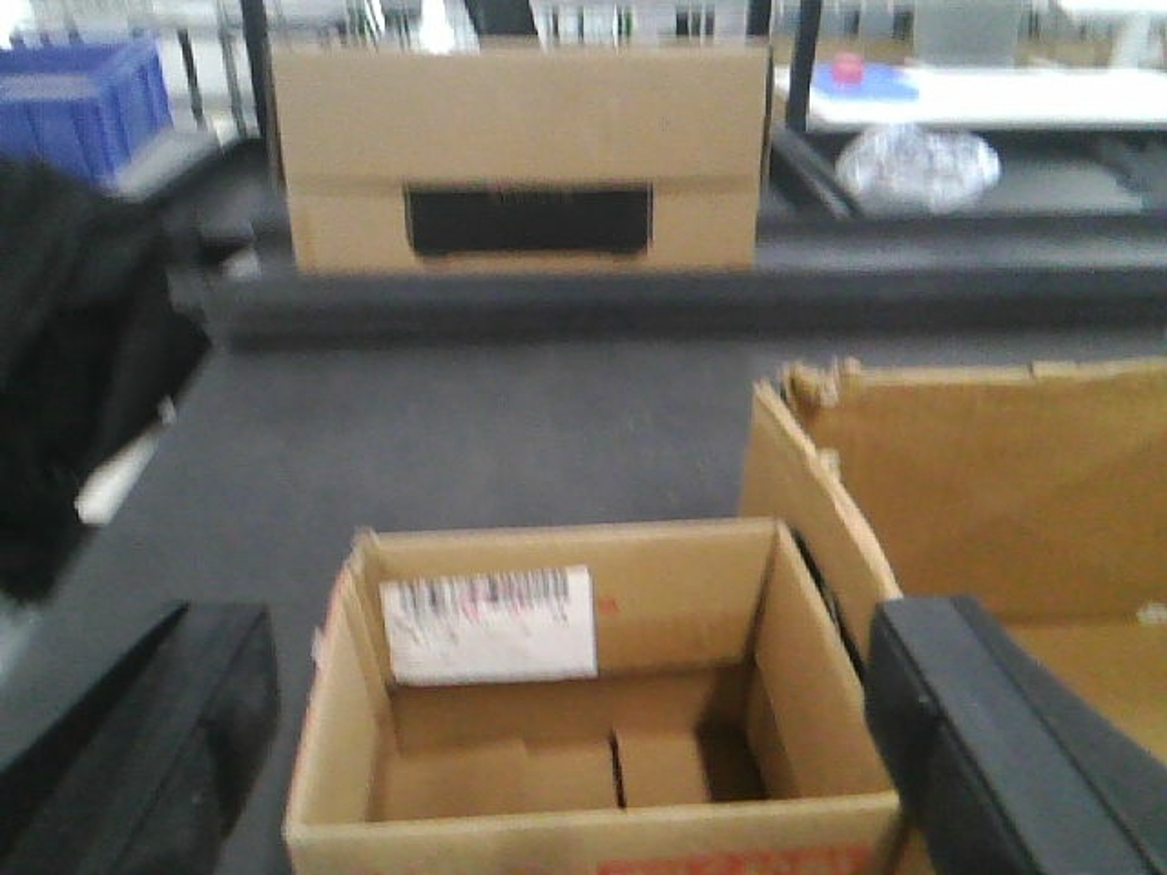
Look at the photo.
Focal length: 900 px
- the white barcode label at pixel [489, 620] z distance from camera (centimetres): 42.0
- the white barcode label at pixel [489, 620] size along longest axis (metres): 0.097
